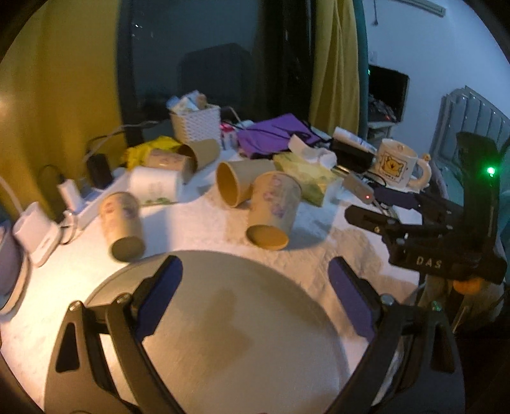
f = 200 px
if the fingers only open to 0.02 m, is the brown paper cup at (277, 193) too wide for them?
Yes.

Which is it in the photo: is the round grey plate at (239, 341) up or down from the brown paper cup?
Down.

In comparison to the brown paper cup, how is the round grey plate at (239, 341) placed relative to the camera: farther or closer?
Closer.

